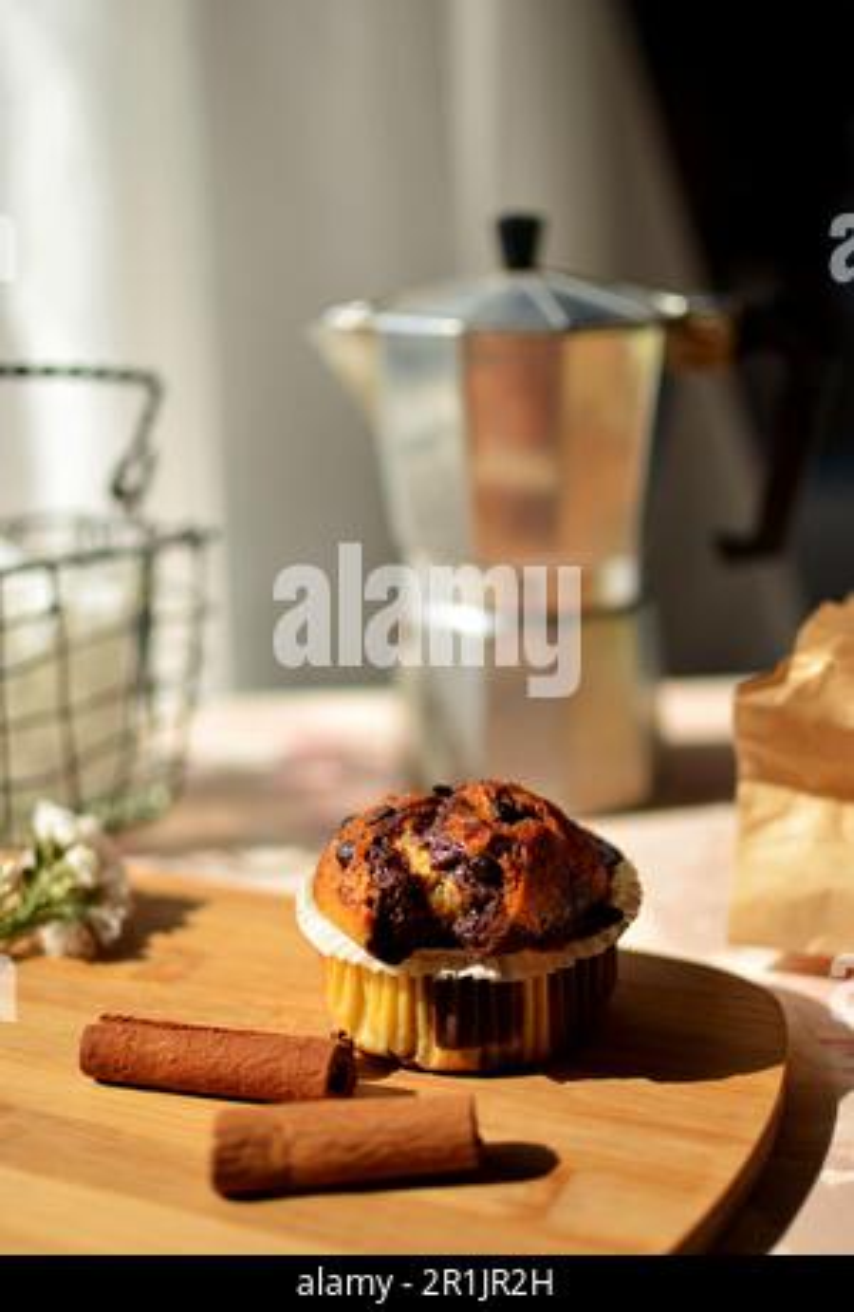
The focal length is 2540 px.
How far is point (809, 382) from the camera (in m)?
0.801
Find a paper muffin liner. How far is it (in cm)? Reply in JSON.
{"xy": [471, 994], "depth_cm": 57.9}
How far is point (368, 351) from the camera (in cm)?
79.7
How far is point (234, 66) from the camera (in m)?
1.011
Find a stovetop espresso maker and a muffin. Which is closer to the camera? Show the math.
Stovetop espresso maker: pixel (536, 488), depth ≈ 77.3 cm
Muffin: pixel (468, 926), depth ≈ 57.7 cm
Compare the depths: 57.7 < 77.3
Closer to the camera: muffin
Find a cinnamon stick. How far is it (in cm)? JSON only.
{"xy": [217, 1060], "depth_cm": 57.1}
